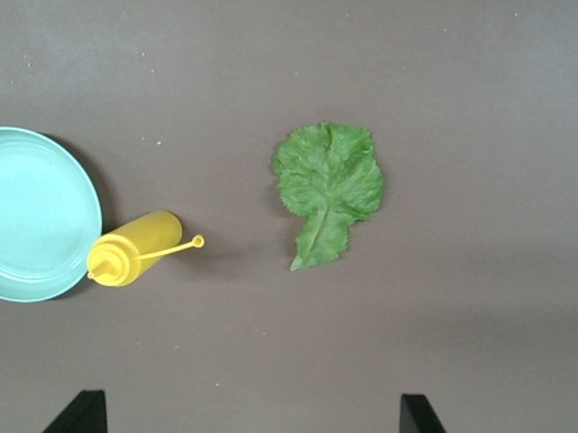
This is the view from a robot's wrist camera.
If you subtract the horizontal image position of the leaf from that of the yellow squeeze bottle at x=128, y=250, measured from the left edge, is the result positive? no
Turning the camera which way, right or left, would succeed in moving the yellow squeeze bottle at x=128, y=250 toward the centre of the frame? left
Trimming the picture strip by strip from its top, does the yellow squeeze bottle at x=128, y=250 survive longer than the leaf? yes
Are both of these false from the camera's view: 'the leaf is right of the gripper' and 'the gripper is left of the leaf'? no
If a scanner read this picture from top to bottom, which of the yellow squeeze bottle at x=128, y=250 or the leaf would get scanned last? the yellow squeeze bottle
